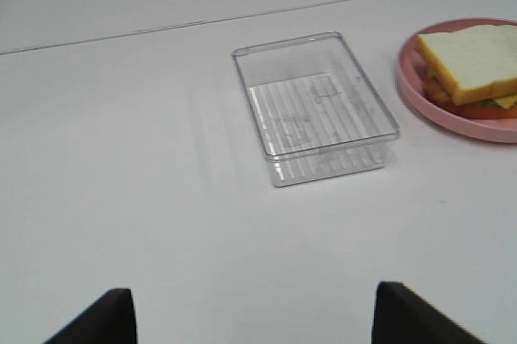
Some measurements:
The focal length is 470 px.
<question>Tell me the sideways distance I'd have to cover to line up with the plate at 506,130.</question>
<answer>259 mm to the right, roughly.</answer>
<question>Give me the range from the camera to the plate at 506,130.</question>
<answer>The camera is 473 mm from the plate at 506,130.</answer>
